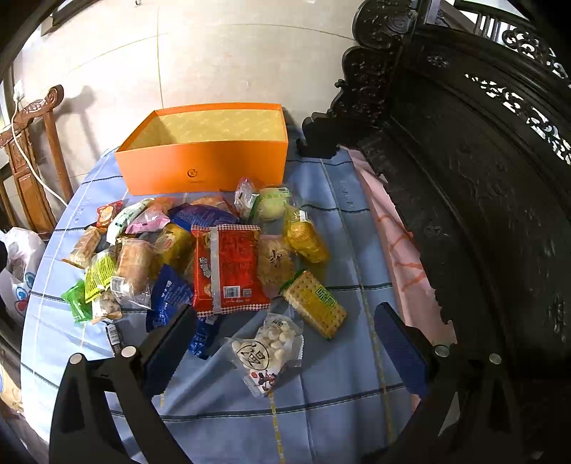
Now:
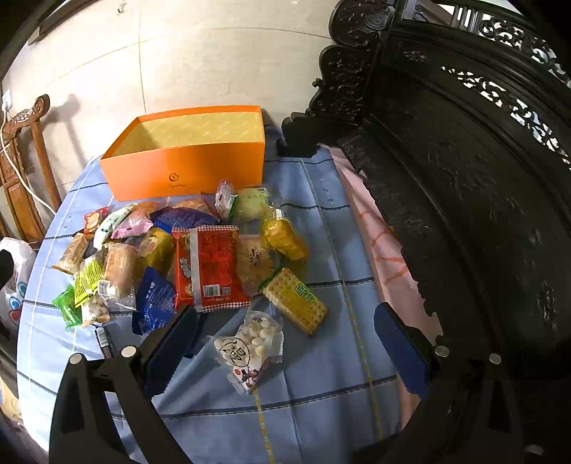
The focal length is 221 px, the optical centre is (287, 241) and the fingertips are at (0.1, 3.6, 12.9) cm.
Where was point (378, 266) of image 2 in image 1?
[396, 271]
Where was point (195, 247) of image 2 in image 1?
[215, 246]
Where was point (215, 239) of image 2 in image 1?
[236, 238]
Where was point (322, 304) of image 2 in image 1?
[341, 308]
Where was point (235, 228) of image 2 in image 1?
[256, 228]
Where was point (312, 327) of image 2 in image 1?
[331, 331]
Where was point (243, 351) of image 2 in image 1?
[263, 355]
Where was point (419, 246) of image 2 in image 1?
[438, 252]
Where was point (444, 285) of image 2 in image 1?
[460, 293]
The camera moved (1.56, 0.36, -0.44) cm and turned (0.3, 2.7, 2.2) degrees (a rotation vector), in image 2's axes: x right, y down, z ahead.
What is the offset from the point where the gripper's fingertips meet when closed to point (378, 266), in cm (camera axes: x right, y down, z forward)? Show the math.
Match in image 1: (396, 271)
Lens distortion: small
With the camera's turn undone = (396, 271) rotated by (-0.3, -2.7, -2.2) degrees = (384, 268)
Parallax in x = 384 - 378 = 6 px, too small to triangulate
Depth ≈ 35.0 cm
Right of the camera ≈ 15.5 cm
Down from the camera ≈ 4.1 cm
From the fingertips = (right, down, depth) - fingertips = (15.5, 4.1, 35.0) - (0.1, 3.6, 12.9) = (15.4, 0.5, 22.1) cm
Is that point where the fingertips would close? no
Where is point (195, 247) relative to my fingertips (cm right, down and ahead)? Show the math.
Match in image 1: (215, 246)
Lens distortion: small
With the camera's turn undone = (215, 246) rotated by (-0.3, -2.7, -2.2) degrees = (204, 250)
Parallax in x = 204 - 195 = 9 px, too small to triangulate
Depth ≈ 24.8 cm
Right of the camera ≈ -11.0 cm
Down from the camera ≈ 0.6 cm
From the fingertips = (right, down, depth) - fingertips = (-11.0, 0.6, 24.8) - (0.1, 3.6, 12.9) = (-11.1, -3.0, 11.9) cm
Is that point where the fingertips would close? no
